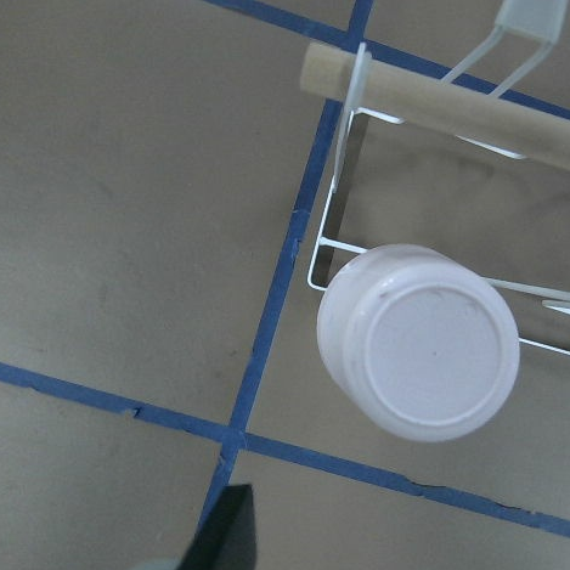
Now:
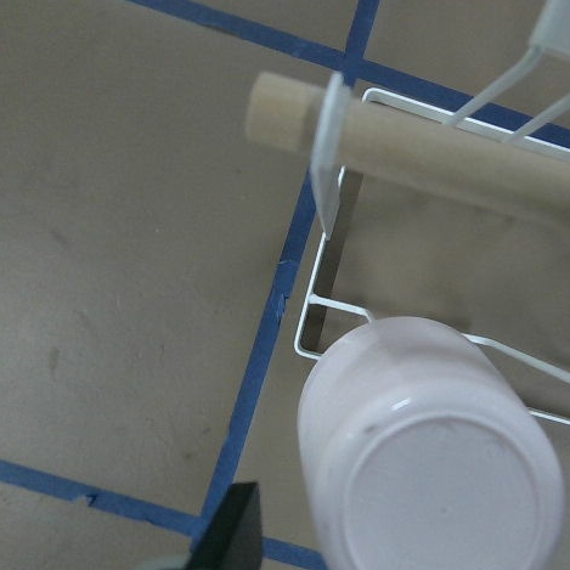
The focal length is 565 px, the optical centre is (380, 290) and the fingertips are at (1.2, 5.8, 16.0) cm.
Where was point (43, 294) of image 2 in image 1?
[92, 238]
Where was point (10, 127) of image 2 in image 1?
[61, 93]
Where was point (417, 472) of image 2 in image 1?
[416, 325]
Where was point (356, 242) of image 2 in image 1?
[358, 194]
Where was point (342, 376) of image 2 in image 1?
[358, 276]
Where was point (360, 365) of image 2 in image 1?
[371, 266]
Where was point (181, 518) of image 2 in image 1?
[213, 427]
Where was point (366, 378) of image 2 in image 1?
[377, 270]
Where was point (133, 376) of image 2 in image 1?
[170, 307]
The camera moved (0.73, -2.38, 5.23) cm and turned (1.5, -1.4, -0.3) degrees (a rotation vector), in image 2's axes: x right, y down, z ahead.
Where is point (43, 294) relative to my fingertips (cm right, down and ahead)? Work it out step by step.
Same point in image 1: (92, 238)
Lens distortion: small
With the camera's turn undone = (92, 238) rotated by (-1.5, 1.4, 0.3) degrees = (110, 252)
Shift in x = 110 − 43 = 67 px
Pixels from centre = 110 − 380 = -270 px
Depth = (focal length × move right − pixels from centre × move ahead) / shift = (565 × 0.73 − (-270) × 5.23) / 67 = (412.45 − (-1412.1)) / 67 = 1824.55 / 67 = 27.2 cm
Right of the camera = (x − centre x) × depth / focal length = (43 − 380) × 27.2 / 565 = -16.2 cm
Down from the camera = (y − centre y) × depth / focal length = (294 − 290) × 27.2 / 565 = 0.2 cm
Offset = (right, down, depth) − fingertips = (-16.2, 0.2, 27.2) − (1.2, 5.8, 16.0) = (-17.4, -5.6, 11.2) cm
Between the fingers? no
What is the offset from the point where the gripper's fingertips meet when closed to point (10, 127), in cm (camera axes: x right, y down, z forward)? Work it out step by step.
Same point in image 1: (61, 93)
Lens distortion: small
With the camera's turn undone = (61, 93) rotated by (-1.5, 1.4, 0.3) degrees = (83, 110)
Shift in x = 83 − 10 = 73 px
Pixels from centre = 83 − 380 = -297 px
Depth = (focal length × move right − pixels from centre × move ahead) / shift = (565 × 0.73 − (-297) × 5.23) / 73 = (412.45 − (-1553.31)) / 73 = 1965.76 / 73 = 26.9 cm
Right of the camera ≈ -17.8 cm
Down from the camera ≈ -7.8 cm
Offset = (right, down, depth) − fingertips = (-17.8, -7.8, 26.9) − (1.2, 5.8, 16.0) = (-19.0, -13.6, 10.9) cm
Between the fingers? no
